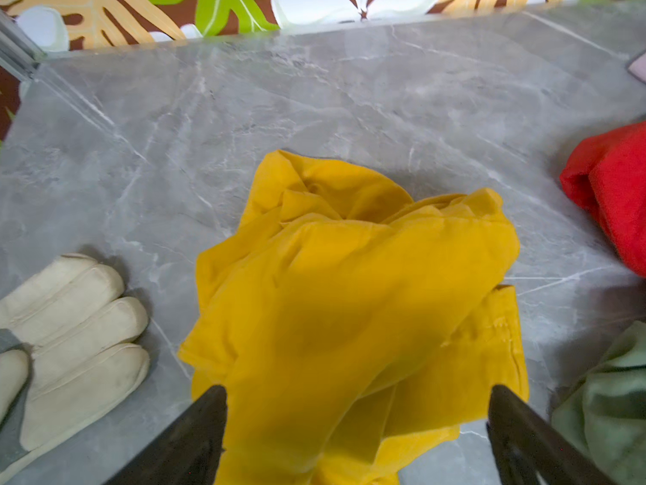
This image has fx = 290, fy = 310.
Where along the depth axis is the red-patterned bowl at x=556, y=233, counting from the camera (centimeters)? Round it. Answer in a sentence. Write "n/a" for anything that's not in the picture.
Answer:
n/a
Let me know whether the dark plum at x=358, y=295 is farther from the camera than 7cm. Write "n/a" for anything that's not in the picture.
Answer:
n/a
